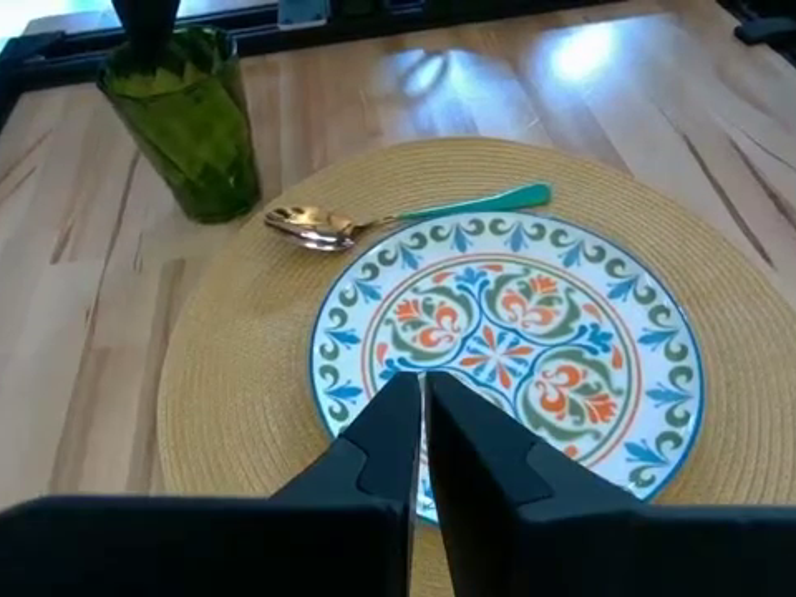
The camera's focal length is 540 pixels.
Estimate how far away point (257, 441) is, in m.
0.28
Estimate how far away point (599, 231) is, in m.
0.35
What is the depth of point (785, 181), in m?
0.36
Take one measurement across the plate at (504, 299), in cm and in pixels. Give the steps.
Actual size ≈ 20.3 cm
Edges: (324, 302), (702, 379)
Size in the image = √((702 − 324)² + (379 − 302)²) = 386 px
